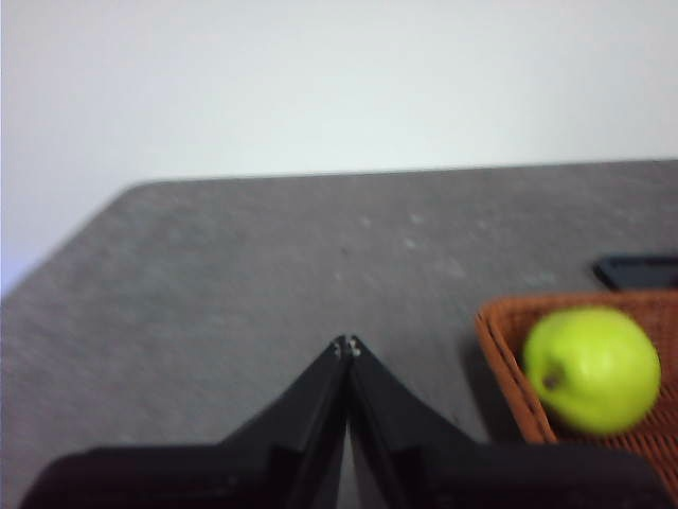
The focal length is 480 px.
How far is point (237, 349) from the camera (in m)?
0.404
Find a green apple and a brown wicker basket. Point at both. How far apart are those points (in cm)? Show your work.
Green apple: at (591, 369), depth ≈ 25.9 cm
Brown wicker basket: at (498, 340), depth ≈ 29.8 cm
Offset across the image ≈ 3.8 cm
Depth offset = 29.8 - 25.9 = 3.9 cm
Distance = √(offset across the image² + depth offset²) = √(3.8² + 3.9²) = 5.4 cm
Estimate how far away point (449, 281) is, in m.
0.486
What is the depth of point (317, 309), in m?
0.452
